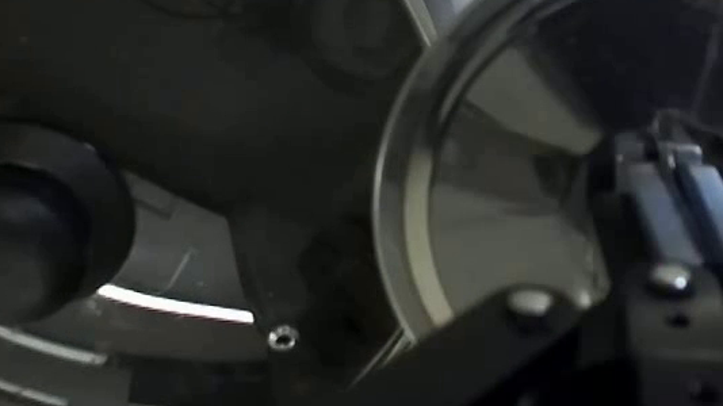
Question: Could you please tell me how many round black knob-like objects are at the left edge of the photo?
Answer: Just one.

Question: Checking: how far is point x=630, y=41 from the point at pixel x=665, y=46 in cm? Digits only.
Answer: 0.7

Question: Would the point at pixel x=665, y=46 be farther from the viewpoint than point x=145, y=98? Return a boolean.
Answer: False

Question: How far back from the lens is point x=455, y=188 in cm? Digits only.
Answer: 19.5

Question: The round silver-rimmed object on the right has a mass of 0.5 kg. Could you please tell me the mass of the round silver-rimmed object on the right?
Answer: Its mass is 0.5 kg.

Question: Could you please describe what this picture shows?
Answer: A close view of a dark, glossy scene with a round, shiny silver-rimmed object on the right, a round black knob-like object at the left edge, and part of a black gripper at the lower right.

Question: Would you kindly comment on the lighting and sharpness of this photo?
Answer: The photo is dim and rather soft, with some bright reflections.

